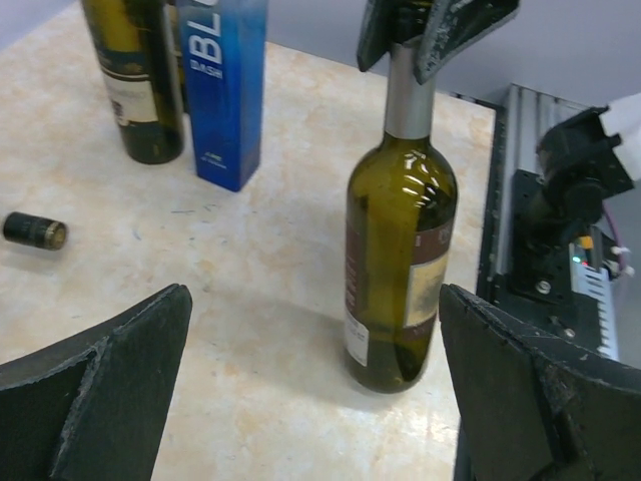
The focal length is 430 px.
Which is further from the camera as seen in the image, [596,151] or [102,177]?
[102,177]

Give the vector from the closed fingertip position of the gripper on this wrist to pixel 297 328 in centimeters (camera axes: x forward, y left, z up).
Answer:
(26.9, 1.9, -6.5)

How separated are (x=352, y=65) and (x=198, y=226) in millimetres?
400

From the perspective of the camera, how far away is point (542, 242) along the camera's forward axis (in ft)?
1.620

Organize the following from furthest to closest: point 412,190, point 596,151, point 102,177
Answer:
point 102,177 > point 596,151 > point 412,190

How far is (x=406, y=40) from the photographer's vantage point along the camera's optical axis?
0.728 ft

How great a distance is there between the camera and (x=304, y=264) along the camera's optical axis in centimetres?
46.2

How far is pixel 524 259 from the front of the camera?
49.4 cm

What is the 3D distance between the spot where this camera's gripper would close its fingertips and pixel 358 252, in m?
0.149

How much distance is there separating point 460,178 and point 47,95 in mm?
557

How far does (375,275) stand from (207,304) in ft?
0.642

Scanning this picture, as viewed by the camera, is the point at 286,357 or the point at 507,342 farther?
the point at 286,357

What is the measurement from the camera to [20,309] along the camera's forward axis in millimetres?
390

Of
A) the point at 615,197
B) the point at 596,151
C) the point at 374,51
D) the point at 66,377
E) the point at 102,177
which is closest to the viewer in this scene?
the point at 66,377

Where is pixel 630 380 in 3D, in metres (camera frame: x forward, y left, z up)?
(0.074, -0.052, -0.024)

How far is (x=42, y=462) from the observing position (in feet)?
0.223

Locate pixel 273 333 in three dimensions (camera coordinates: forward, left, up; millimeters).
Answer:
(412, 45, -88)

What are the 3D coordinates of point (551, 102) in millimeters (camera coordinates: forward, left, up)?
(702, -373, 223)

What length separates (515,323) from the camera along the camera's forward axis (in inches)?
4.26

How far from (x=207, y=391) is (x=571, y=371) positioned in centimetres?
34.3

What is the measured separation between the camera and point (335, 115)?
61.6cm

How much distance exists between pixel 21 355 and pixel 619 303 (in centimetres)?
60.6

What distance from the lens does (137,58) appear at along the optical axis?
403mm

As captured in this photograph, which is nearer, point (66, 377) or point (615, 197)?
point (66, 377)

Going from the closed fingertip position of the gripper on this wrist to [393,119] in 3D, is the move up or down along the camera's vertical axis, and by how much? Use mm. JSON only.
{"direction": "up", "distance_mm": 89}

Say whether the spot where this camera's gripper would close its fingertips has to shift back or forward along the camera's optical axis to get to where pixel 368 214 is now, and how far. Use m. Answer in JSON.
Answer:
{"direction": "forward", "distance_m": 0.126}

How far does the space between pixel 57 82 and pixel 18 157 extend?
0.147 m
